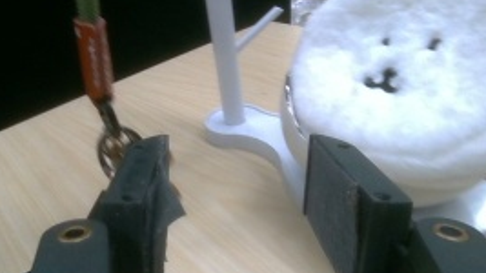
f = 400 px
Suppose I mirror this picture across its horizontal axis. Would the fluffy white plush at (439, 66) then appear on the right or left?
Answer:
right
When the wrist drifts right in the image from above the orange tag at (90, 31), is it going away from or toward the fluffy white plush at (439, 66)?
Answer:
toward
